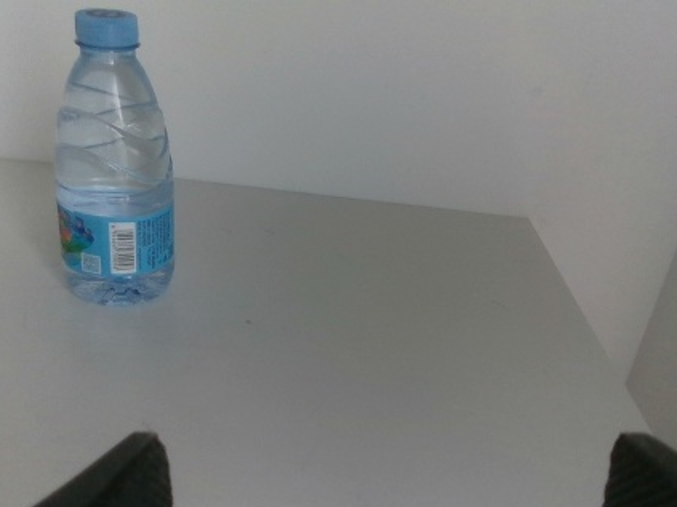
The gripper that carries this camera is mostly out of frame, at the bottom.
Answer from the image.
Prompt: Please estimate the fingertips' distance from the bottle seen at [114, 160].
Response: Distance is 0.333 meters.

